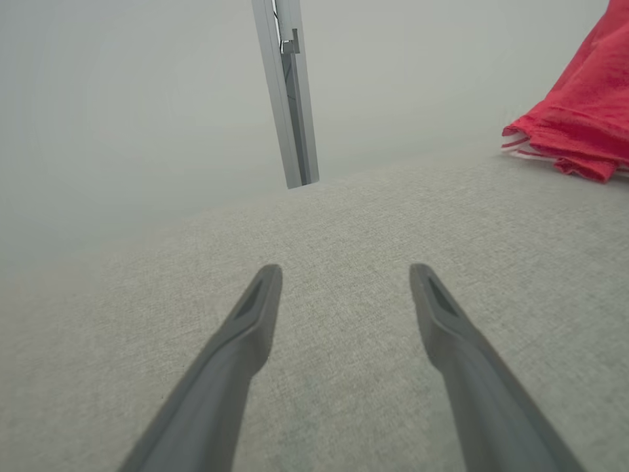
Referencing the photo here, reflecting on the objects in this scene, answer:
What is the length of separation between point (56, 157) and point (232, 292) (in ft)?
1.468

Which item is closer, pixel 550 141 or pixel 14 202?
pixel 550 141

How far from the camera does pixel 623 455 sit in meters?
0.083

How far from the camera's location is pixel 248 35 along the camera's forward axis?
494mm

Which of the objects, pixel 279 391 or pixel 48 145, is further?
pixel 48 145

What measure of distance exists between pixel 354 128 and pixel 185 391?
0.609 m

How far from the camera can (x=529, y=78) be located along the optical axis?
0.699 meters

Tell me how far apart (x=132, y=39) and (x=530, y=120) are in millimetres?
493

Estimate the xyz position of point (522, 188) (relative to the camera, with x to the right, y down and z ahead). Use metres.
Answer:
(0.164, -0.038, 0.235)

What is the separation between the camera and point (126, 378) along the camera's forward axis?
144 millimetres

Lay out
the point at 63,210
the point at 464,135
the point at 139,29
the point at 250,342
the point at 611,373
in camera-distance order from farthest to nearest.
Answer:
1. the point at 464,135
2. the point at 63,210
3. the point at 139,29
4. the point at 611,373
5. the point at 250,342

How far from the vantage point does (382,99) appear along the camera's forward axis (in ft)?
1.997

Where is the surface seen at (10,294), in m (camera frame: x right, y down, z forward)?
(-0.199, 0.039, 0.224)

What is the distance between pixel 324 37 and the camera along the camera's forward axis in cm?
53.0

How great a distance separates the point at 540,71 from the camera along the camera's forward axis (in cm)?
69.9

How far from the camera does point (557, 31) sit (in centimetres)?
66.6

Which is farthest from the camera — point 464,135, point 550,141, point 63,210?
point 464,135

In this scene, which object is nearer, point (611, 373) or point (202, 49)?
point (611, 373)

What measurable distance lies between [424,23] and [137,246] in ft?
1.973

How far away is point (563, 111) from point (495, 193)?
0.099 m

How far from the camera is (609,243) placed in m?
0.165

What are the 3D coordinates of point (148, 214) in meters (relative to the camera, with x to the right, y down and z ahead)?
(-0.264, -0.034, 0.549)

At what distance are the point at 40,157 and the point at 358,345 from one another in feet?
1.753
